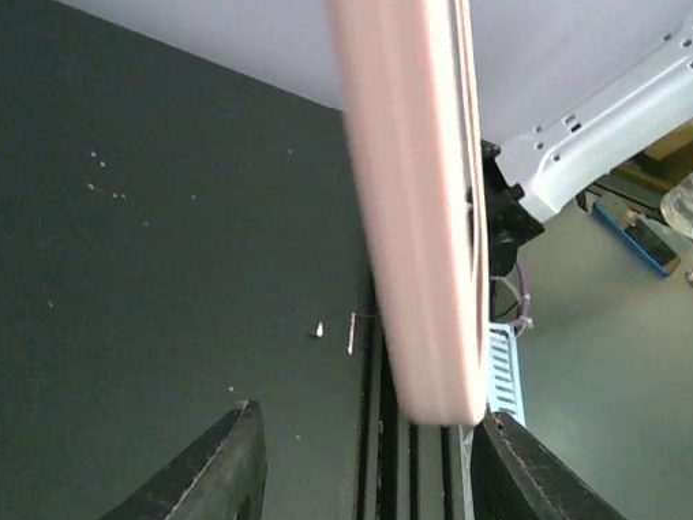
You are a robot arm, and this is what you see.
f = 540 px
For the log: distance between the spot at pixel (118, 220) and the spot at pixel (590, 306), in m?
Approximately 0.524 meters.

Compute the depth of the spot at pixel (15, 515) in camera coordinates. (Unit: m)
Approximately 0.307 meters.

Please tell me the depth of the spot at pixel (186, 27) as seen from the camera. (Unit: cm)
Approximately 65.4 centimeters.

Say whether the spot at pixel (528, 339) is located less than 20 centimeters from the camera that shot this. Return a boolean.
False

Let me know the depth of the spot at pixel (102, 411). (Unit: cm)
Approximately 35.8 centimeters.

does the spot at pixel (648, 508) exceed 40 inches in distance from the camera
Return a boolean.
False

